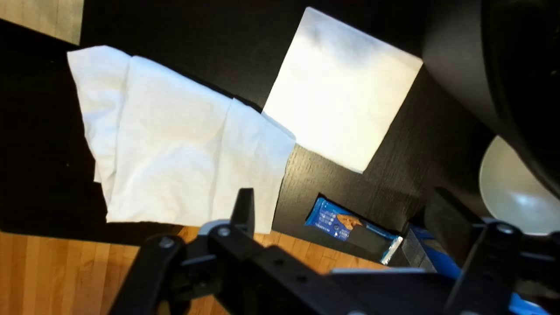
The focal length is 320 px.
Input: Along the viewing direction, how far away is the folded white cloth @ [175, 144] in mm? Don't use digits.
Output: Four hundred forty-nine millimetres.
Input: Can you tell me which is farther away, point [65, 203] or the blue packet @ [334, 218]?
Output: Point [65, 203].
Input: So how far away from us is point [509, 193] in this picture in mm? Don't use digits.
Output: Four hundred fifty-three millimetres.
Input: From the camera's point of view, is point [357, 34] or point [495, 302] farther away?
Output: Point [357, 34].
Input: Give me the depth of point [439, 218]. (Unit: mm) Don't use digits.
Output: One hundred forty-seven millimetres.
